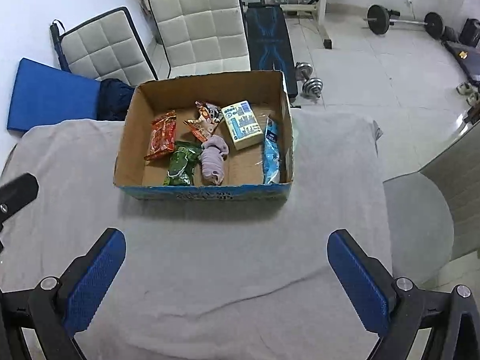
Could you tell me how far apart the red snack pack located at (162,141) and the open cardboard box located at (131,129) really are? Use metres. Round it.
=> 0.08 metres
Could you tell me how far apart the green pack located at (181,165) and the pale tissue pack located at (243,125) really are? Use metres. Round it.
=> 0.15 metres
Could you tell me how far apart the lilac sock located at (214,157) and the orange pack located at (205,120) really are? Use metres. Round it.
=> 0.10 metres
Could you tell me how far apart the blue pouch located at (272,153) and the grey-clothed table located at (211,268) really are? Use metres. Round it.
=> 0.26 metres
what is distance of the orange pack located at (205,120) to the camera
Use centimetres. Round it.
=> 55 centimetres
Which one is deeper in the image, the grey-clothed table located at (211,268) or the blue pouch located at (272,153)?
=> the blue pouch
